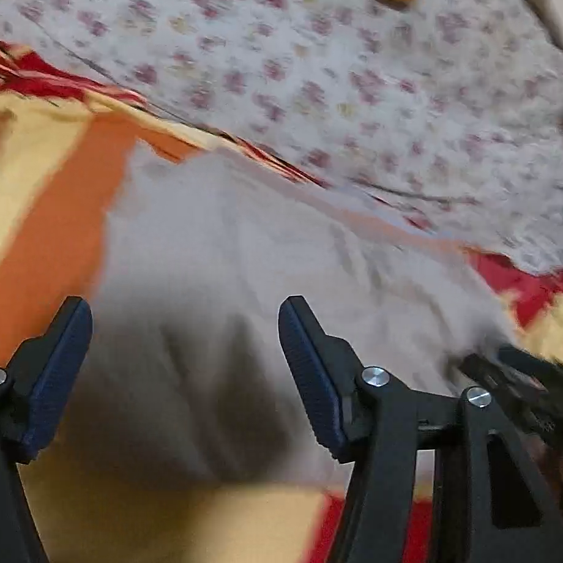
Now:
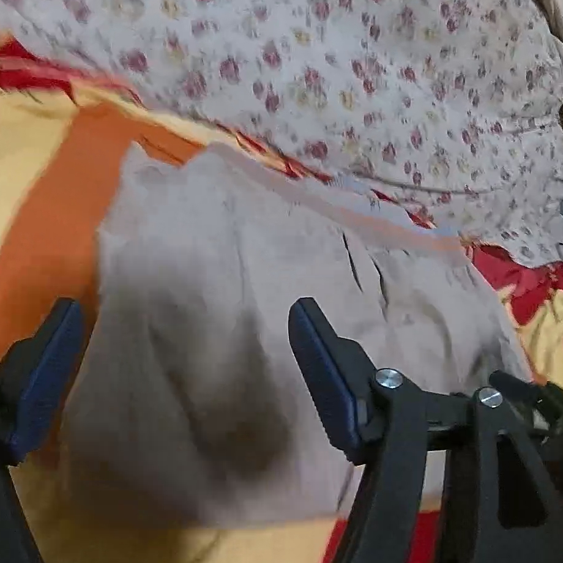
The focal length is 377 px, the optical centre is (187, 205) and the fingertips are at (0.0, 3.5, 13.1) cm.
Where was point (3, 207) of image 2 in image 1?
[20, 195]
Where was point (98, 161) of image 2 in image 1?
[110, 161]
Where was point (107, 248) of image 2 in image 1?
[115, 240]
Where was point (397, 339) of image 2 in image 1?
[393, 330]
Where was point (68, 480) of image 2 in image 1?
[67, 437]
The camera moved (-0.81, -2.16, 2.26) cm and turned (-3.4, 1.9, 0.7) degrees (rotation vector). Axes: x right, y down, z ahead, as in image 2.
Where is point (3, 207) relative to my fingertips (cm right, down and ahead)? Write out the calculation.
Same point in image 1: (20, 195)
Lens distortion: large, but it mostly cancels out here
Without the rotation = (20, 195) rotated by (3.4, -1.9, -0.7) degrees = (4, 174)
Disparity in y = 174 - 207 = -33 px
Pixels from centre = 174 - 205 = -31 px
Depth = (focal length · move down - pixels from centre · move ahead) / disparity = (377 · (-2.16) - (-31) · 2.26) / (-33) = (-814.32 - (-70.06)) / (-33) = -744.26 / (-33) = 22.6 cm
Right of the camera ≈ -12.1 cm
Down from the camera ≈ 0.1 cm
Offset = (right, down, depth) - fingertips = (-12.1, 0.1, 22.6) - (0.0, 3.5, 13.1) = (-12.1, -3.4, 9.5) cm
Between the fingers? no
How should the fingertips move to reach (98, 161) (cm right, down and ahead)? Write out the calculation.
Same point in image 1: (110, 161)
Lens distortion: small
Without the rotation = (110, 161) rotated by (3.4, -1.9, -0.7) degrees = (95, 139)
Disparity in y = 139 - 161 = -22 px
Pixels from centre = 139 - 205 = -66 px
Depth = (focal length · move down - pixels from centre · move ahead) / disparity = (377 · (-2.16) - (-66) · 2.26) / (-22) = (-814.32 - (-149.16)) / (-22) = -665.16 / (-22) = 30.2 cm
Right of the camera ≈ -7.3 cm
Down from the camera ≈ -3.6 cm
Offset = (right, down, depth) - fingertips = (-7.3, -3.6, 30.2) - (0.0, 3.5, 13.1) = (-7.3, -7.1, 17.1) cm
Between the fingers? no
